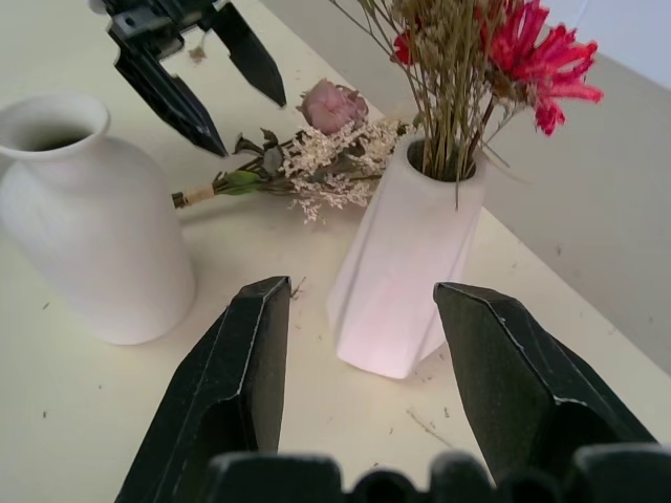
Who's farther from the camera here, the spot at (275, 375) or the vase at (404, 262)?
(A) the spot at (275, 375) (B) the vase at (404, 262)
(B)
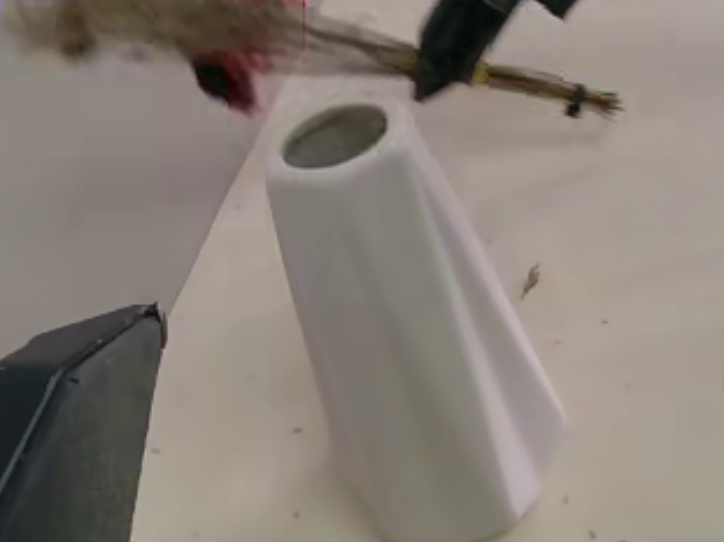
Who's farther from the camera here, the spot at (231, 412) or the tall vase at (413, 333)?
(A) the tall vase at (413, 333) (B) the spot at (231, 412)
(B)
